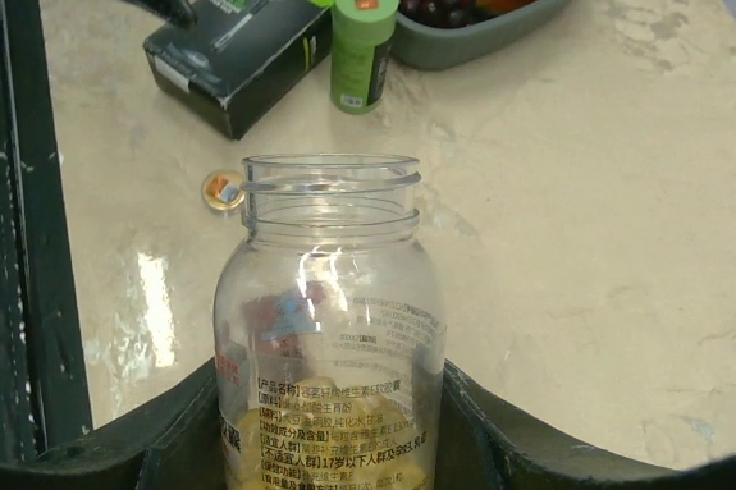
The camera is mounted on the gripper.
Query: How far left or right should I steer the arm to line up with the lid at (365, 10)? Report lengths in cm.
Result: right: 2 cm
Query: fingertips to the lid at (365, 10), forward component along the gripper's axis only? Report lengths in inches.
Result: ~13 in
